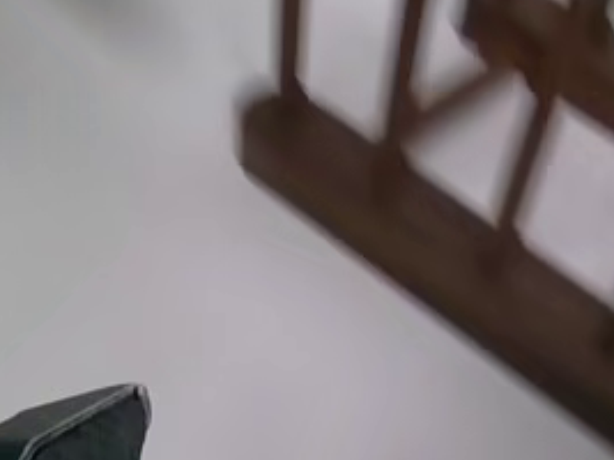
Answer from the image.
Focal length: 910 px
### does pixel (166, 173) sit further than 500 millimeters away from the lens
No.

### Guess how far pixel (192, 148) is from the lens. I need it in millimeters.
Looks like 286 millimeters.

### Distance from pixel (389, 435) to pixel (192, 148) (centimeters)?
About 11.5 centimeters.

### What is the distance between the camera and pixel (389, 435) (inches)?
Depth: 8.6 inches.

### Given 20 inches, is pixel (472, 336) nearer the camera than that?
Yes.

